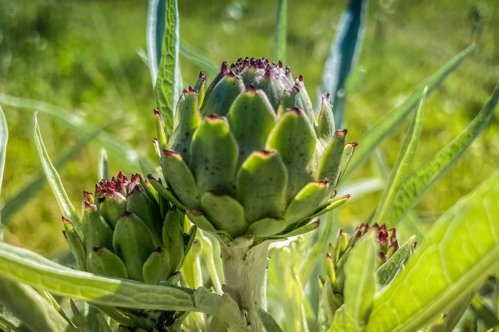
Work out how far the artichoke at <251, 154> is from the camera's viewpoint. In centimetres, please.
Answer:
Roughly 29.0 centimeters.
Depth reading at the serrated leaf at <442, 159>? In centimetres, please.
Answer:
Roughly 39.3 centimeters.
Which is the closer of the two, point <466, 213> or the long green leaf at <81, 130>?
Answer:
It looks like point <466, 213> is nearer.
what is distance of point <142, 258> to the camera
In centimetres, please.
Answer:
About 32.2 centimeters.
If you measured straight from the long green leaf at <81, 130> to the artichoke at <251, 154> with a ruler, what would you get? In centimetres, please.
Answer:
I get 25.4 centimeters.
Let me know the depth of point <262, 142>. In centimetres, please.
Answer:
Roughly 29.5 centimeters from the viewpoint.
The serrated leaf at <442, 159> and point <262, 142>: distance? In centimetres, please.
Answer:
Roughly 13.9 centimeters in a straight line.
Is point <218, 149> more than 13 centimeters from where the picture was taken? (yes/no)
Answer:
yes
